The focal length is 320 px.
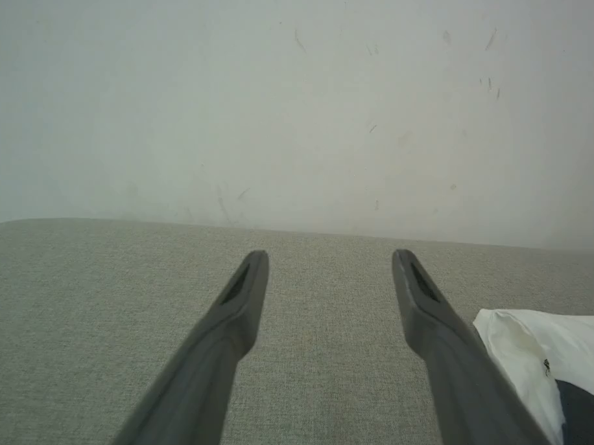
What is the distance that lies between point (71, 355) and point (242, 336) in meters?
0.217

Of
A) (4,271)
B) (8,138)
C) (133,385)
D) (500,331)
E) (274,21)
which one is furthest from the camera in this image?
(8,138)

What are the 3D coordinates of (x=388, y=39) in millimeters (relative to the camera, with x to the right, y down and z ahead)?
(126, -253, 432)

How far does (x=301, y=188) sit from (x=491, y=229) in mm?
357

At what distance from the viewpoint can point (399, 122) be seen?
47.8 centimetres

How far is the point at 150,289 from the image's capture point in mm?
301

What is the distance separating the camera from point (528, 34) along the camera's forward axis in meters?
0.405

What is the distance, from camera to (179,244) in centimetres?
38.4

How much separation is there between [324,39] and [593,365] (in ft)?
1.551

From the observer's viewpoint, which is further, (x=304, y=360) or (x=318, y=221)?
(x=318, y=221)

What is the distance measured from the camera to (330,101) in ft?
1.564

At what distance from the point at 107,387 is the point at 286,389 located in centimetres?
11.2

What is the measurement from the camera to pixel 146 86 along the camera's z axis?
495 mm

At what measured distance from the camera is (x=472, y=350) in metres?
0.062

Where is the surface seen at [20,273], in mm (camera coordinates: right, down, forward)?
(-263, 49, 329)

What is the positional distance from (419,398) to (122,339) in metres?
0.217

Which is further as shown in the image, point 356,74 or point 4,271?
point 356,74

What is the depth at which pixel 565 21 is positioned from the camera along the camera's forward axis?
15.40 inches

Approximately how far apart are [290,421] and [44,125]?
1.910ft

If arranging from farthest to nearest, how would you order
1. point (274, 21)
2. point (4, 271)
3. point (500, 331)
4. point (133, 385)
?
point (274, 21), point (4, 271), point (500, 331), point (133, 385)

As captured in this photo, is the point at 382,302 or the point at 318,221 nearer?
the point at 382,302

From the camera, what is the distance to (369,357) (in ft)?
0.745

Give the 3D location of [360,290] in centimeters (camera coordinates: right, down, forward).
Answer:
(6.2, 6.6, 30.1)
